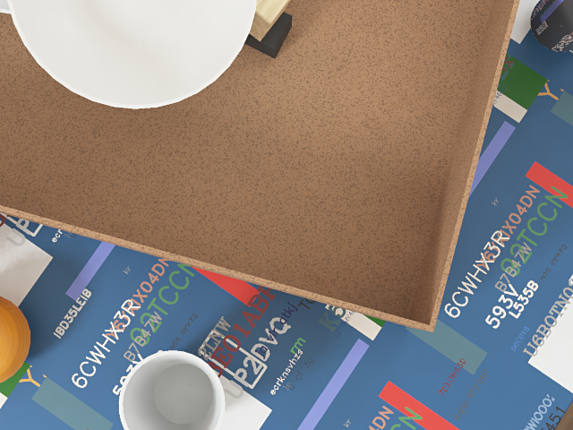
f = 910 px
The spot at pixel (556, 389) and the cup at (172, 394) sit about thirteen inches from each other.
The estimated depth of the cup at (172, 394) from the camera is thirty-one inches.
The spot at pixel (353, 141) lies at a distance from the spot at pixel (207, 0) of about seven inches.
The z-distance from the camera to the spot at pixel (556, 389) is thirty-one inches.
